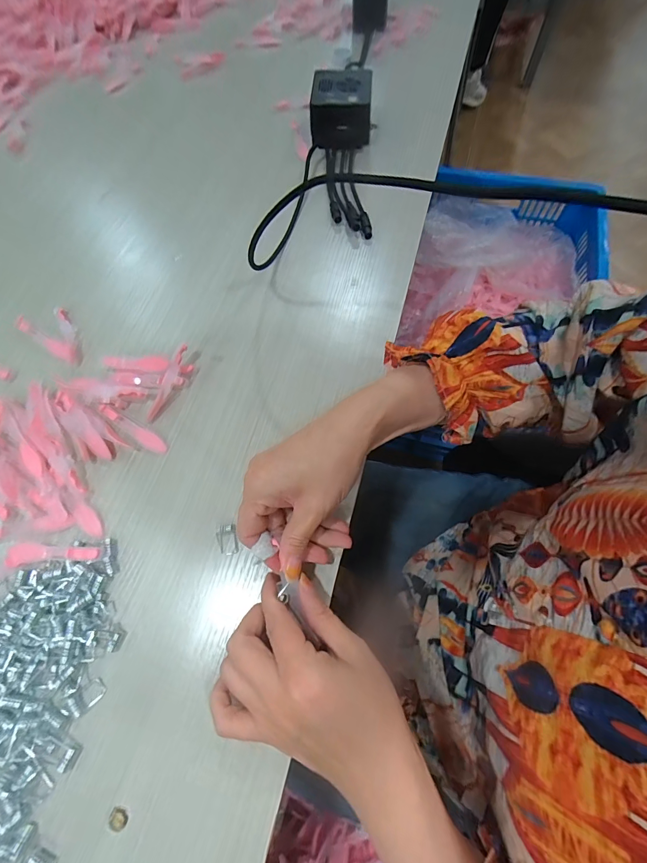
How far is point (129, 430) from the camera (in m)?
0.33
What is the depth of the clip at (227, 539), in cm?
29.1
